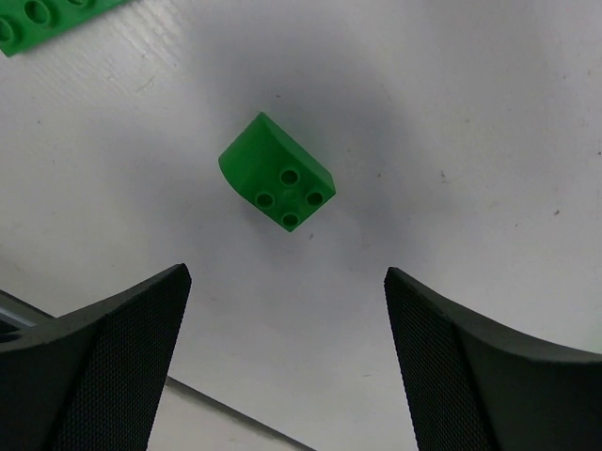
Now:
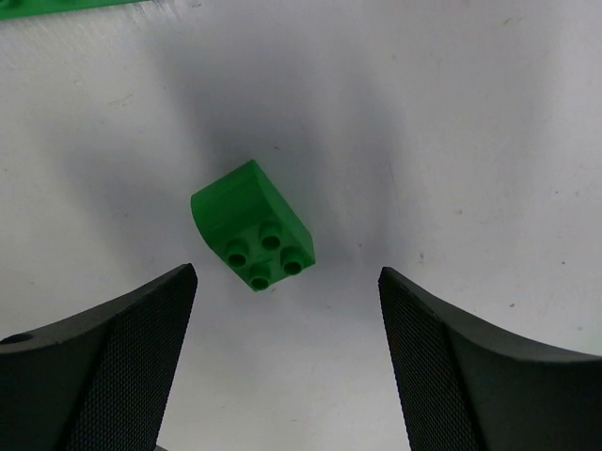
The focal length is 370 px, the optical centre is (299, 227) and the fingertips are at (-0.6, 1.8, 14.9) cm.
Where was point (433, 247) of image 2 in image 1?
[451, 164]
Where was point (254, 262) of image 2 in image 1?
[281, 202]
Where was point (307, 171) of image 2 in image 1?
[311, 113]
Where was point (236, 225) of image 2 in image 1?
[259, 173]
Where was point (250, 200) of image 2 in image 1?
[267, 149]
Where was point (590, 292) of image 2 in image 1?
out of view
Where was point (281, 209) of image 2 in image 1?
[296, 151]
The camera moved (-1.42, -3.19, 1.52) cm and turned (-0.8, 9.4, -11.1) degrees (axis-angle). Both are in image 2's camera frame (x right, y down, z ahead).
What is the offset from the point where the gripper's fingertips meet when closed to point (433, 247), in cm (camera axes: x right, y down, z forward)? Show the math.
In image 1: (451, 164)
Lens distortion: small
Corrected for the turn = (451, 164) rotated by (0.8, -9.4, 11.1) degrees = (394, 185)
Shift in y = 185 - 247 = -62 px
Pixels from centre = 185 - 227 = -42 px
Depth = (focal length · move down - pixels from centre · move ahead) / shift = (370 · (-3.19) - (-42) · 1.52) / (-62) = (-1180.3 - (-63.84)) / (-62) = -1116.46 / (-62) = 18.0 cm
Right of the camera = (x - centre x) · depth / focal length = (433 - 299) · 18.0 / 370 = 6.5 cm
Down from the camera = (y - centre y) · depth / focal length = (247 - 227) · 18.0 / 370 = 1.0 cm
From the fingertips = (right, down, depth) - fingertips = (6.5, 1.0, 18.0) - (-0.6, 1.8, 14.9) = (7.1, -0.8, 3.1) cm
Between the fingers? no
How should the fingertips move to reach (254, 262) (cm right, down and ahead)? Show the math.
In image 1: (281, 202)
Lens distortion: small
Corrected for the turn = (281, 202) rotated by (0.8, -9.4, 11.1) degrees = (225, 187)
Shift in y = 187 - 262 = -75 px
Pixels from centre = 187 - 227 = -40 px
Depth = (focal length · move down - pixels from centre · move ahead) / shift = (370 · (-3.19) - (-40) · 1.52) / (-75) = (-1180.3 - (-60.8)) / (-75) = -1119.5 / (-75) = 14.9 cm
Right of the camera = (x - centre x) · depth / focal length = (254 - 299) · 14.9 / 370 = -1.8 cm
Down from the camera = (y - centre y) · depth / focal length = (262 - 227) · 14.9 / 370 = 1.4 cm
From the fingertips = (right, down, depth) - fingertips = (-1.8, 1.4, 14.9) - (-0.6, 1.8, 14.9) = (-1.2, -0.4, 0.0) cm
Between the fingers? yes
